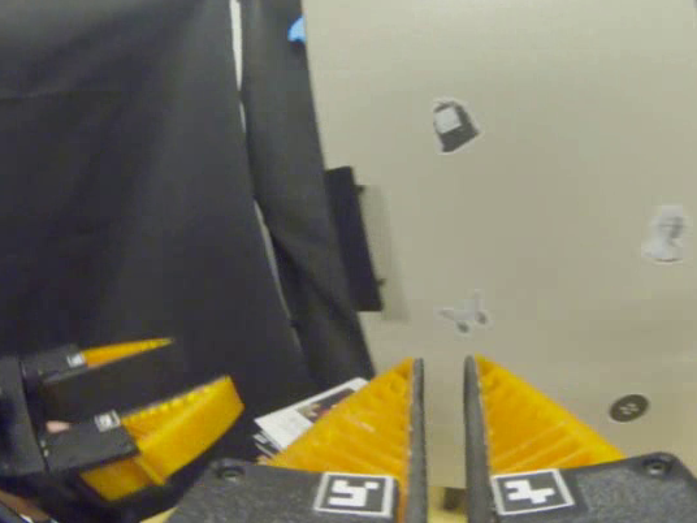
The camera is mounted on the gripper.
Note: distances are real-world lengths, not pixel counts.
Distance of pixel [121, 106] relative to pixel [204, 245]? 40.4 centimetres.
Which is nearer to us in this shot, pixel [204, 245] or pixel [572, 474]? Pixel [572, 474].
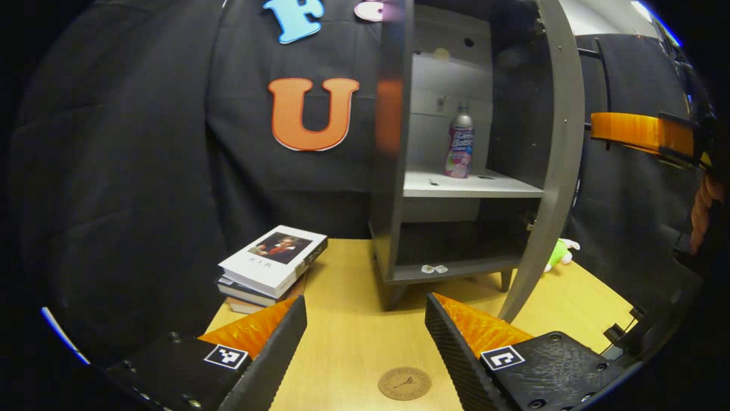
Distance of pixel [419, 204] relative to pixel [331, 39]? 71.4 centimetres.
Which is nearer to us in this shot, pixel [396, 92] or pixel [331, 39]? Pixel [396, 92].
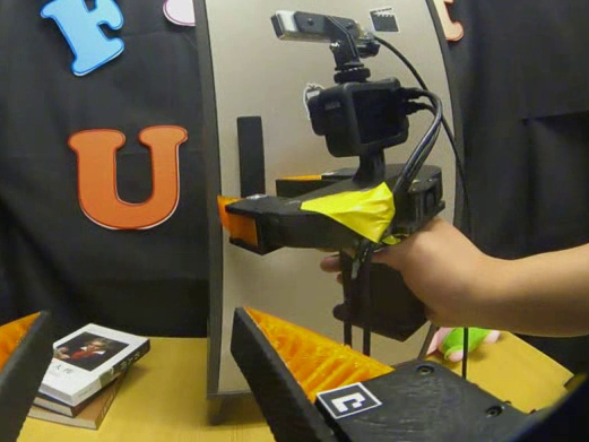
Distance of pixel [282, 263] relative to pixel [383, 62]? 32.1 centimetres.
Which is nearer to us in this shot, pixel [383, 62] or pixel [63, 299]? Pixel [383, 62].
